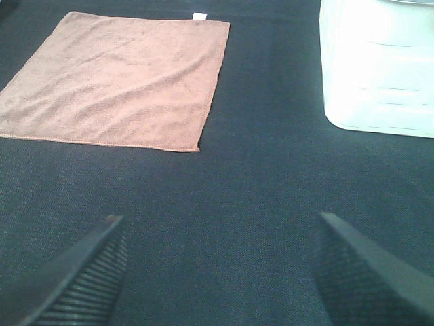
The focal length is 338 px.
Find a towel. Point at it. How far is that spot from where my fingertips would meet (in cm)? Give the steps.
Where the fingertips would meet: pixel (217, 239), depth: about 12.0 cm
Towel: pixel (115, 78), depth: about 55.3 cm
Forward = object depth - fingertip depth = 55.3 - 12.0 = 43.3 cm
Right of the fingertips: about -16.5 cm
Down from the fingertips: about -14.9 cm
Distance = sqrt(forward^2 + right^2 + down^2) = sqrt(43.3^2 + (-16.5)^2 + (-14.9)^2) = 48.7 cm
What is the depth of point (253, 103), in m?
0.51
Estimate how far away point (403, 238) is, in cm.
37.3
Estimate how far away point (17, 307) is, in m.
0.07
